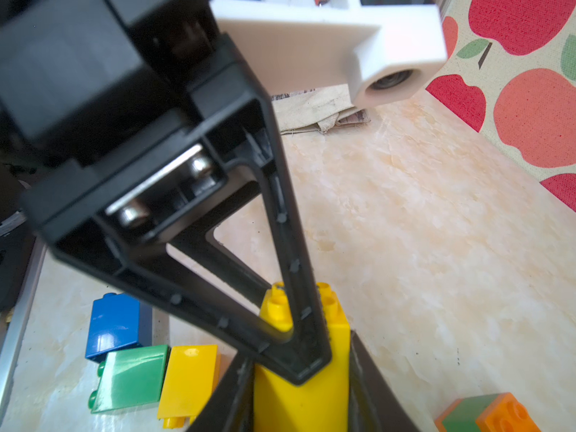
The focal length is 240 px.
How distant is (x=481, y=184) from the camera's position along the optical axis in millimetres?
393

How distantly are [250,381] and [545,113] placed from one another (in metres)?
0.626

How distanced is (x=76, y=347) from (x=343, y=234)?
0.266m

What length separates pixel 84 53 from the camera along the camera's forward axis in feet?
0.146

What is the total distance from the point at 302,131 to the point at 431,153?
0.789ft

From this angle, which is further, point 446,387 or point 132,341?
point 446,387

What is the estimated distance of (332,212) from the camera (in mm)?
316

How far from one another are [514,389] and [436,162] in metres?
0.312

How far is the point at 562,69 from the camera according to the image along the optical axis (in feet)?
1.256

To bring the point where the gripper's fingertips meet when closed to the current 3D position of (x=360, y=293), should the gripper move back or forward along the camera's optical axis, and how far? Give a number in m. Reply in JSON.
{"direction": "forward", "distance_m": 0.159}

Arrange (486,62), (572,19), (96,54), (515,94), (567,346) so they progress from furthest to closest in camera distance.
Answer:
(486,62) → (515,94) → (572,19) → (567,346) → (96,54)

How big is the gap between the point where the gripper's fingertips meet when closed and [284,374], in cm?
2.5

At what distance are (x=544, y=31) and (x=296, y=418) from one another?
657 mm

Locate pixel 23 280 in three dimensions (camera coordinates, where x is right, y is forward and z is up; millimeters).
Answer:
(-234, 227, -53)

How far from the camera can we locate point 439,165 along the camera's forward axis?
0.411 metres

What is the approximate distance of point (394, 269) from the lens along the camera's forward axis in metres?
0.278

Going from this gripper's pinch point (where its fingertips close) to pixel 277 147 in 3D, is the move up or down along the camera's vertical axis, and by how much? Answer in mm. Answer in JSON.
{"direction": "up", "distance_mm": 62}

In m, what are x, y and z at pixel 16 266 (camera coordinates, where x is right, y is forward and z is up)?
(-0.239, 0.226, -0.041)

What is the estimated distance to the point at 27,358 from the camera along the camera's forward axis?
19.5 centimetres

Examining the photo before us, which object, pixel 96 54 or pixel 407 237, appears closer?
pixel 96 54

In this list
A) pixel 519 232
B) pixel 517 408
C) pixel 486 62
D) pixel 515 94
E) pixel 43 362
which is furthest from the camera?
pixel 486 62

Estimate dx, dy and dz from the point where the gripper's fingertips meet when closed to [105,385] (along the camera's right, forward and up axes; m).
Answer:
(-0.122, 0.068, -0.054)

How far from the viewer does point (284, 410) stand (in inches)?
3.23

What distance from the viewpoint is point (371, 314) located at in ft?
0.799

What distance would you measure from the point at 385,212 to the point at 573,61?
1.349 feet

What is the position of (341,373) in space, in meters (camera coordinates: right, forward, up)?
(0.018, 0.083, -0.050)

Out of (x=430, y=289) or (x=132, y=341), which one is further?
(x=430, y=289)
